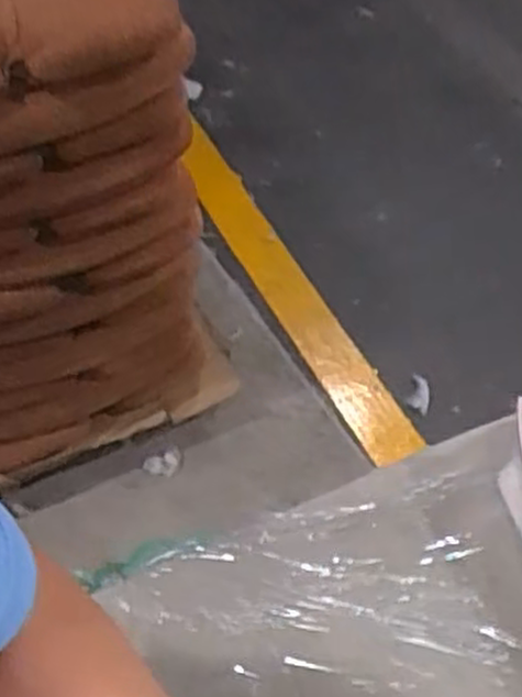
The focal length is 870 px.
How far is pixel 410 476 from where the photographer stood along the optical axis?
69.6cm

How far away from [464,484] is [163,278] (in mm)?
754

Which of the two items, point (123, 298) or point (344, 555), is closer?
point (344, 555)

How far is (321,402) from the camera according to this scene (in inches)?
67.70

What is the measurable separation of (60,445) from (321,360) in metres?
0.602

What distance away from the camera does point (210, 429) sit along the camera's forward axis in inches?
64.22

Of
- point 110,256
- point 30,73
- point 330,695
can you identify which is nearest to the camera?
point 330,695

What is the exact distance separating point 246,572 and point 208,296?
3.891 ft

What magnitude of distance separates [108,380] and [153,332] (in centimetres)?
10.6

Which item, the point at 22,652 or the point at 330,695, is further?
the point at 330,695

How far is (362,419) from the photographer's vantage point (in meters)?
1.709

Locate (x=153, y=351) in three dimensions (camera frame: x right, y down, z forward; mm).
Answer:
(-176, 5, 1414)

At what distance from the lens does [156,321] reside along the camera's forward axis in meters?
1.385

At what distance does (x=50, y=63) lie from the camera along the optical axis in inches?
39.25

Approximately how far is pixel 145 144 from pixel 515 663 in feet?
2.584

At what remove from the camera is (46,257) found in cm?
118.6

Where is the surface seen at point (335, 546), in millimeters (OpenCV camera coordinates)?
(56, 149, 646)

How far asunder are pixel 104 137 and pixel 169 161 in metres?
0.112

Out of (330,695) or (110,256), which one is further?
(110,256)

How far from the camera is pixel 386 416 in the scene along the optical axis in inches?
67.52

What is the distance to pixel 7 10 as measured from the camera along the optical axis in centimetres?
100.4

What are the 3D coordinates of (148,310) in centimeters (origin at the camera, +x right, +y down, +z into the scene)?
(-17.6, -5.8, 135.9)

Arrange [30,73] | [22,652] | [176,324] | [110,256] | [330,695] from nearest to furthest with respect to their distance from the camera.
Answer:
[22,652] < [330,695] < [30,73] < [110,256] < [176,324]
